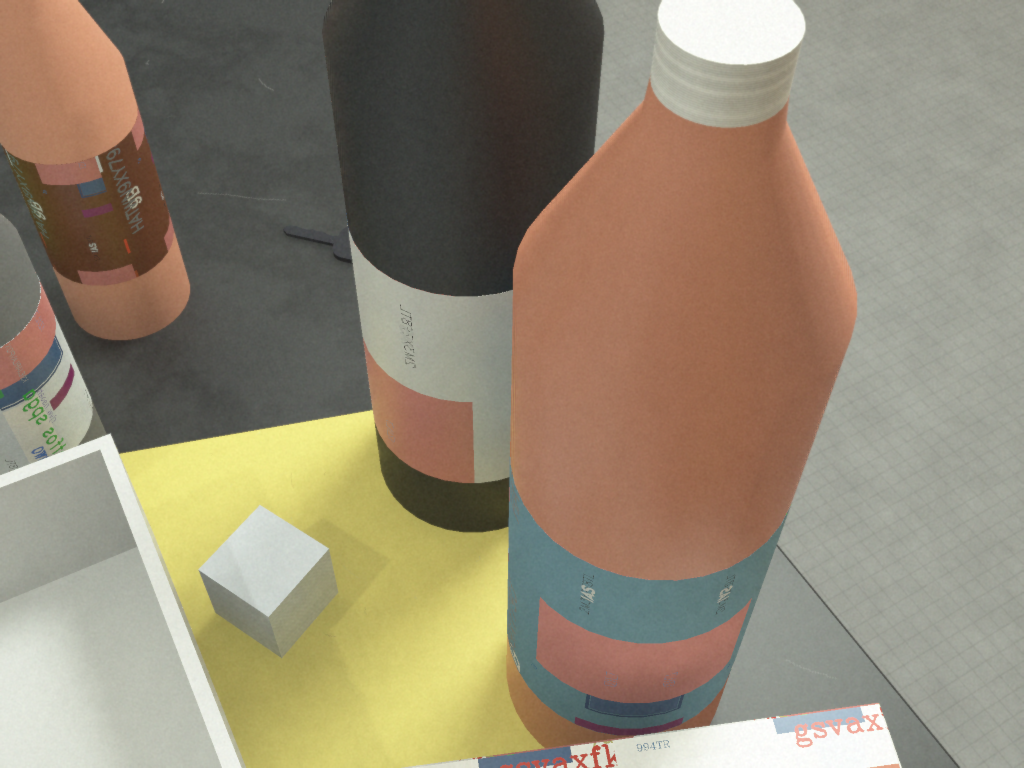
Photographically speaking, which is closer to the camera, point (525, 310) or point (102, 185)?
point (525, 310)

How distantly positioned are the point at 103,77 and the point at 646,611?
0.317m

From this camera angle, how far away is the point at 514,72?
34.4cm

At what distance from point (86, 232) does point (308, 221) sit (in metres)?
0.140

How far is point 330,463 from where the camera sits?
551 millimetres

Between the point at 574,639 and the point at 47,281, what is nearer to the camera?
the point at 574,639

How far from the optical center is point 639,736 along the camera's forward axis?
385 mm

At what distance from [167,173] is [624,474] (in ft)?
1.486

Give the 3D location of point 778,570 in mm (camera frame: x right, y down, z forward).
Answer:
(116, 81, 520)

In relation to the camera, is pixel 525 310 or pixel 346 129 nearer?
pixel 525 310

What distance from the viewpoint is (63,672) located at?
483mm

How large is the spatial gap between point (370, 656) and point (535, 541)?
16.1cm

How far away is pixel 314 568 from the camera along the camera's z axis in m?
0.478

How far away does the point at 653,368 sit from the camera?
10.88 inches

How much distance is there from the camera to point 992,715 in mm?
1339

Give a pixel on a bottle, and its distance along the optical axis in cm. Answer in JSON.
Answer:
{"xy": [667, 384], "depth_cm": 27.7}

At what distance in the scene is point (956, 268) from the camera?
176.5 cm

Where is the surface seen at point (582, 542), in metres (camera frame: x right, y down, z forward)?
(0.020, 0.045, 0.338)
